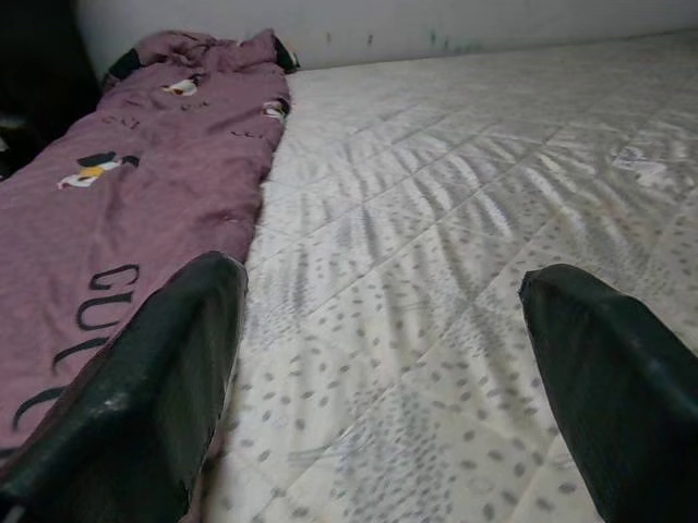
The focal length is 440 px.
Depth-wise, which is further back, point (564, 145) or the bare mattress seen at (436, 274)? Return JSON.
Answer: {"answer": "point (564, 145)"}
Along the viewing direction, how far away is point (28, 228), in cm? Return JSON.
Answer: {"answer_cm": 50.9}
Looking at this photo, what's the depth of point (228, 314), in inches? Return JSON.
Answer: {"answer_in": 3.5}
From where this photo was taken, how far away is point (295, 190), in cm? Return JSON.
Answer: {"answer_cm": 58.3}
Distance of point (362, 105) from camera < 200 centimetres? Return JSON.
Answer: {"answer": true}
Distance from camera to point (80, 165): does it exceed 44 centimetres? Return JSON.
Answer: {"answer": true}
